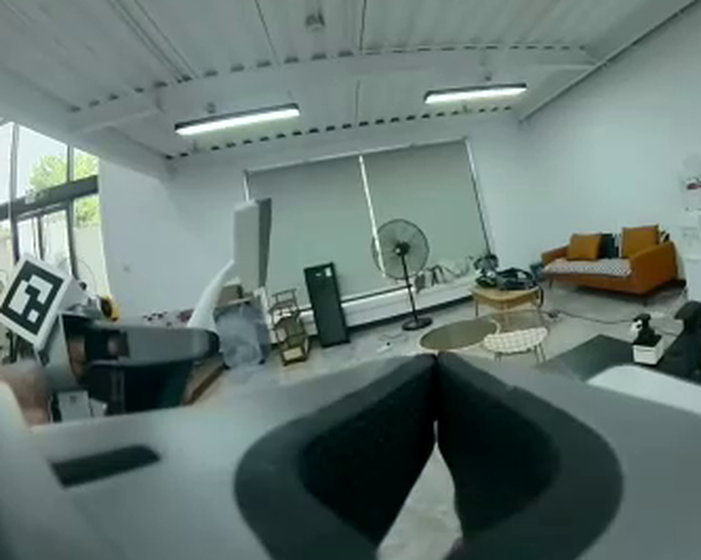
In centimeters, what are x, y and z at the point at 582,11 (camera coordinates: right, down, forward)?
(186.2, -222.6, 156.6)

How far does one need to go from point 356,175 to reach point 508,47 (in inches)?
106.12

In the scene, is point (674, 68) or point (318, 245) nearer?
point (674, 68)

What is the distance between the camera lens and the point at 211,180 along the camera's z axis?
172.44 inches

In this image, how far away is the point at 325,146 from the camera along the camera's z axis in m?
4.318

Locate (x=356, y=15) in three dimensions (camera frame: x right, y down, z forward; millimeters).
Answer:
(-61, -1814, 1769)

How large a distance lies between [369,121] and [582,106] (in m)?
2.872

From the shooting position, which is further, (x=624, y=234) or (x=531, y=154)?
(x=531, y=154)

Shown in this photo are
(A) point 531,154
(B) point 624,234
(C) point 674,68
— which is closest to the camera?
(C) point 674,68

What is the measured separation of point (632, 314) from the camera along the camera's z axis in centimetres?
218.4

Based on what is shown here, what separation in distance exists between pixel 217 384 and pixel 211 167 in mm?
2810

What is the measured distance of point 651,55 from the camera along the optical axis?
161.3cm

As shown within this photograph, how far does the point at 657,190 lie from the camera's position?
6.980ft

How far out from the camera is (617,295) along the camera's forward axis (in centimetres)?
267.5

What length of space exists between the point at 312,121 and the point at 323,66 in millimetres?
1481

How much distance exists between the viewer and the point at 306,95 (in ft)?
9.939

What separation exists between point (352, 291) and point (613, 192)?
3.644 metres

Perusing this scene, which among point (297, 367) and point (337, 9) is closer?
point (337, 9)

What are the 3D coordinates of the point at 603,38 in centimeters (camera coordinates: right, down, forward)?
(249.6, -240.3, 193.2)

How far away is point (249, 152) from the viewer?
170.47 inches

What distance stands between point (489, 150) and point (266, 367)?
4287 mm

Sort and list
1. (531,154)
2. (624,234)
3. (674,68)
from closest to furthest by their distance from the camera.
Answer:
(674,68) < (624,234) < (531,154)

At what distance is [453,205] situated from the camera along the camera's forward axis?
14.550ft
